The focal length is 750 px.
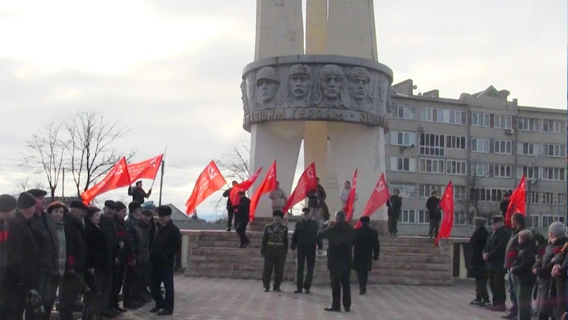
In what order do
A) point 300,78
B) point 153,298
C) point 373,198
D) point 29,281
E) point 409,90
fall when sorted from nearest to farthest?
point 29,281 < point 153,298 < point 373,198 < point 300,78 < point 409,90

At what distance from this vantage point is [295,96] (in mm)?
23141

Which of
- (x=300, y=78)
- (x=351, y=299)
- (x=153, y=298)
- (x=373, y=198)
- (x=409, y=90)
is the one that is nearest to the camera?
(x=153, y=298)

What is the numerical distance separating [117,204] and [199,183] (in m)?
8.54

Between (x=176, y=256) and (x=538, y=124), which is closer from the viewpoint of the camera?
(x=176, y=256)

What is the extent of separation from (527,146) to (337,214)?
2341 inches

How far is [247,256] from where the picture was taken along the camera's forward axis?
63.4 feet

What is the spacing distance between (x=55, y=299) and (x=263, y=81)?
46.5 ft

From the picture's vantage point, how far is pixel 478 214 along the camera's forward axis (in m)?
56.5

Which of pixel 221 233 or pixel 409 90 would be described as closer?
pixel 221 233

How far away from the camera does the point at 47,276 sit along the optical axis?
29.4ft

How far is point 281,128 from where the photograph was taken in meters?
24.8

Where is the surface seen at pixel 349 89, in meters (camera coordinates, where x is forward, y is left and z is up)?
(23.31, -2.03, 2.19)

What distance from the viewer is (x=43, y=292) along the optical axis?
354 inches

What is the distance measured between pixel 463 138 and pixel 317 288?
1997 inches

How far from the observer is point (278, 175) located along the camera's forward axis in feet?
81.1

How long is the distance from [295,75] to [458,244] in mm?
7107

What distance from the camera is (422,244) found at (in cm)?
2088

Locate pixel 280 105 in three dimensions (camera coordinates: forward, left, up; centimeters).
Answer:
(2341, 12, 169)

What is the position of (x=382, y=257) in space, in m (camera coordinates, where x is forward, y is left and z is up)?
(19.48, -2.55, -2.52)

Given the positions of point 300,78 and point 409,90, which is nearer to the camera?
point 300,78

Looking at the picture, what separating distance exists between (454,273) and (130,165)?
9073mm

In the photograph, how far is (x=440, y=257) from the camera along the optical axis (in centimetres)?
1986
